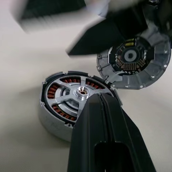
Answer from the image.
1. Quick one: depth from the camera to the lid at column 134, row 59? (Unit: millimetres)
~150 millimetres
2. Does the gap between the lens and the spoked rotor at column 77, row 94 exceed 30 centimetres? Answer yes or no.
No
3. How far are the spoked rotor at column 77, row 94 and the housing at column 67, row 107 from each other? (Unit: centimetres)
~1.8 centimetres
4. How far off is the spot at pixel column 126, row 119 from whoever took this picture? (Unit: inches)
~2.6 inches
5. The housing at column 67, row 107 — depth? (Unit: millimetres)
~134 millimetres
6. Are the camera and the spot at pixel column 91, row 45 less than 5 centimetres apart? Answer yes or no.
No
